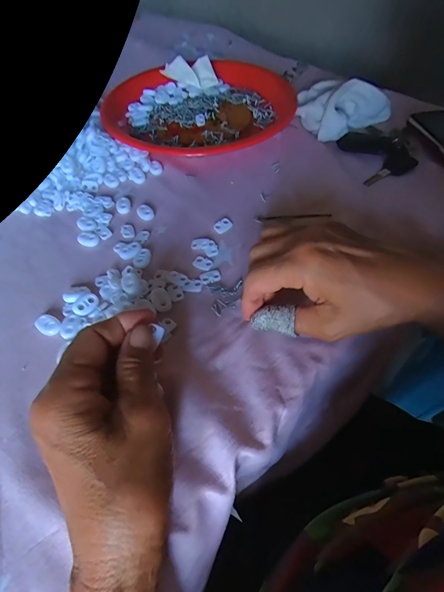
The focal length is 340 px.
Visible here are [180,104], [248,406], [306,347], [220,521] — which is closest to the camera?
[220,521]

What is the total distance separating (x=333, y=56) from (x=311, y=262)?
0.86 m

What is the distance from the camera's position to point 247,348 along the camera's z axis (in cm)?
25.7

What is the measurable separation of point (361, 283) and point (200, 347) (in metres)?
0.12

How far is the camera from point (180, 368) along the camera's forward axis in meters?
0.25

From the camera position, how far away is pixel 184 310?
28.4cm

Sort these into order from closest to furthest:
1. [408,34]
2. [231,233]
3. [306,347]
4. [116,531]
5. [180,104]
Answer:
[116,531], [306,347], [231,233], [180,104], [408,34]

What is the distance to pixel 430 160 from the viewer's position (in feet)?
1.26

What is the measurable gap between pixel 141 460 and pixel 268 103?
0.48 m

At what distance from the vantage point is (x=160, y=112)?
471 millimetres

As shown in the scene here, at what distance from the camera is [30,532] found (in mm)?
195

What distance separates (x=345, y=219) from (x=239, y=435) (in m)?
0.24

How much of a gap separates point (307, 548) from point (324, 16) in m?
0.94

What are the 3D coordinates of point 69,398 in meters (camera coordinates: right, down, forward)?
(-0.074, 0.050, 0.163)

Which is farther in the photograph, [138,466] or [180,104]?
[180,104]

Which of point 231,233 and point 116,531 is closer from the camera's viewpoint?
point 116,531

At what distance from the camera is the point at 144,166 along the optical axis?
395 millimetres

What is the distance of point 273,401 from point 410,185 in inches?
11.48

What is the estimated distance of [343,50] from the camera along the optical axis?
0.79m

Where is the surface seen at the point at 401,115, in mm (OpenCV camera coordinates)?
(234, -235, 439)

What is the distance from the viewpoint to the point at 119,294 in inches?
11.26

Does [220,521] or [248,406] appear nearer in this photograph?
[220,521]

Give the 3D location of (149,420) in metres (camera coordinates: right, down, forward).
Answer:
(-0.036, 0.062, 0.168)
